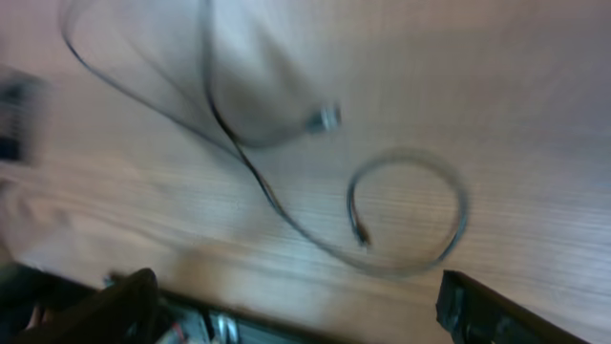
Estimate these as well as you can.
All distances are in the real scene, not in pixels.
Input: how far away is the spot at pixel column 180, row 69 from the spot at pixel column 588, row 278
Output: approximately 42.6 cm
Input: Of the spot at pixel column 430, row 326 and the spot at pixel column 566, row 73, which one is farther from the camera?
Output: the spot at pixel column 430, row 326
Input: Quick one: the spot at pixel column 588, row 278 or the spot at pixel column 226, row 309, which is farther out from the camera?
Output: the spot at pixel column 226, row 309
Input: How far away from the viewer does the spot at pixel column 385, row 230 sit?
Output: approximately 31.0 cm
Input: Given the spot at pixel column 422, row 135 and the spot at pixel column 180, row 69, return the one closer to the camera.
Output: the spot at pixel column 422, row 135
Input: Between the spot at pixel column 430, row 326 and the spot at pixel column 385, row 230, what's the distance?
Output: approximately 12.2 cm
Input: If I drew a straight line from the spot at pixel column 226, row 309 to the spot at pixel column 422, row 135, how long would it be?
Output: approximately 38.4 cm
